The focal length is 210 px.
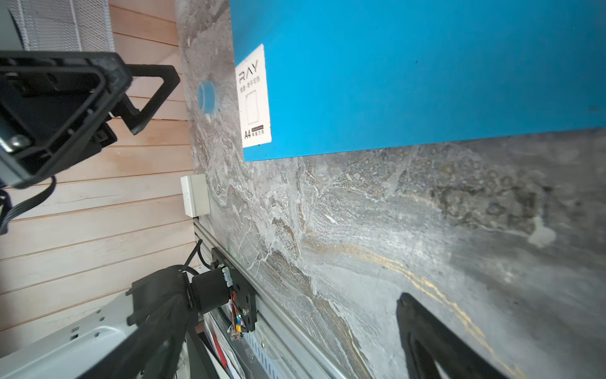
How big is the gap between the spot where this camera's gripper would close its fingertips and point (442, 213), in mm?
88

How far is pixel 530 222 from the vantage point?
83 millimetres

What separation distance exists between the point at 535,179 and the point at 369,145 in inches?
2.63

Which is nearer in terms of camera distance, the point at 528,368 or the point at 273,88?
the point at 528,368

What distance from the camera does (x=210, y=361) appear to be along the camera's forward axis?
0.518m

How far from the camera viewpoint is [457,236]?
0.104m

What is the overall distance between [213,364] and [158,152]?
1.753ft

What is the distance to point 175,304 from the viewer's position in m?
0.086

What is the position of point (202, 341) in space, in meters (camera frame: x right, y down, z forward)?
(-0.250, 0.421, 0.610)

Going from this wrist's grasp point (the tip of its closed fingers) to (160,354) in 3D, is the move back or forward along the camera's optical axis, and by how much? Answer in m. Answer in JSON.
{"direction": "back", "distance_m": 0.017}

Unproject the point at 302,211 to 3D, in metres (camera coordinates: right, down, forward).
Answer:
(0.012, 0.023, 0.202)

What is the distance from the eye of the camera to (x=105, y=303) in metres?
0.555

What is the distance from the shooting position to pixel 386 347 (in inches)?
5.69

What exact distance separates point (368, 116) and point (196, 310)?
14.13 inches

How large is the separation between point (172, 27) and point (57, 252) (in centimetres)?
60.2

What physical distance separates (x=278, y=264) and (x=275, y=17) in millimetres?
229

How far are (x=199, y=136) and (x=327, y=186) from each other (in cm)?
39.3

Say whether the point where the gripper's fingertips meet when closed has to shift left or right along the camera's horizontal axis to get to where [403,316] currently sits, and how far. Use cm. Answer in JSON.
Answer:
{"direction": "right", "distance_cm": 4.9}

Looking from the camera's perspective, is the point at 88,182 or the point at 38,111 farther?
the point at 88,182

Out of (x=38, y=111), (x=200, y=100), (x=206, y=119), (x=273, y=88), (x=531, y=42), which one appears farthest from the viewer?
(x=206, y=119)

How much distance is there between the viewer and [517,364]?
0.092m

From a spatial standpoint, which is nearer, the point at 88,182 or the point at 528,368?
the point at 528,368

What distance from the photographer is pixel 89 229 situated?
1.715 feet

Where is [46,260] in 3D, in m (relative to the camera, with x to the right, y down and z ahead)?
(-0.556, 0.160, 0.485)

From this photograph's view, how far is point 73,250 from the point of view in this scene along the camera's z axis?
0.510 meters

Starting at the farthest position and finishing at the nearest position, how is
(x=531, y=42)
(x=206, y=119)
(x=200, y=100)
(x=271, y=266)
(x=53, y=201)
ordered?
(x=53, y=201) → (x=206, y=119) → (x=200, y=100) → (x=271, y=266) → (x=531, y=42)

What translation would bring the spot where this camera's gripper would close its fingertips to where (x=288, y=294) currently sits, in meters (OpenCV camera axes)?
(-0.001, 0.066, 0.150)
